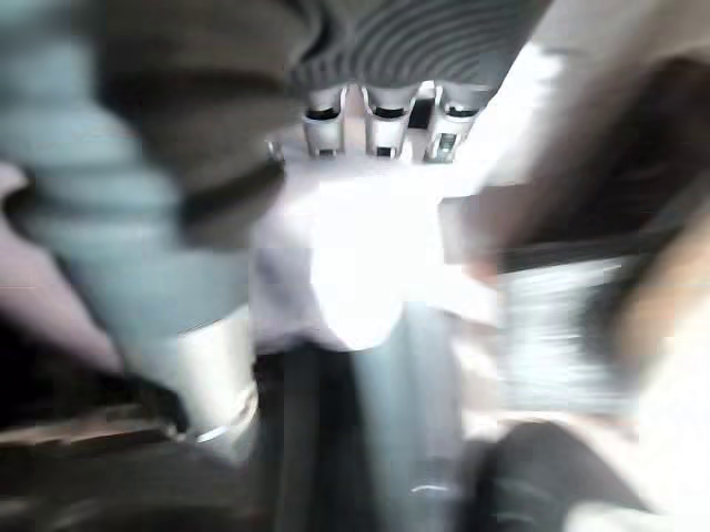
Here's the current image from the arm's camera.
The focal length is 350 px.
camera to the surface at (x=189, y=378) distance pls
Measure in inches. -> About 2.9 in
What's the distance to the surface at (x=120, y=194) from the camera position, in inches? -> About 2.0 in
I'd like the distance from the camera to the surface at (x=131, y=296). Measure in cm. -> About 6.2 cm
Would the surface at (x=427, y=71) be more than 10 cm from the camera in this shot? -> No
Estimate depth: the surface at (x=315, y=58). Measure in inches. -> About 2.6 in
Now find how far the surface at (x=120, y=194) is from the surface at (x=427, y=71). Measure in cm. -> About 6.4 cm
